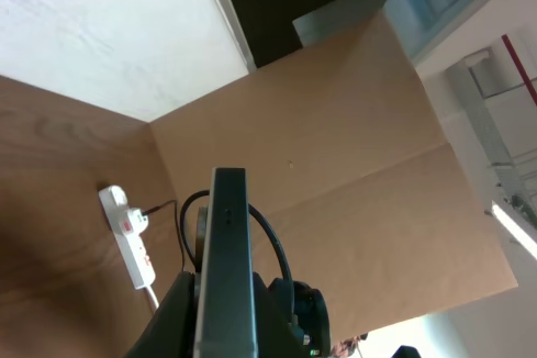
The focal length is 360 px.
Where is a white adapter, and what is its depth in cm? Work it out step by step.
Position in the image: (127, 221)
Edges: (114, 185), (152, 281)
Size in the image = √((152 − 114)² + (281 − 185)²) = 103 px
Physical size ≈ 20.6 cm
Depth = focal length × physical size / size in the image = 360 × 20.6 / 103 = 72.0 cm
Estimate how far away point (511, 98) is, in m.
2.469
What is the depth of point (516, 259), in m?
2.695
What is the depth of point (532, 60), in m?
2.308
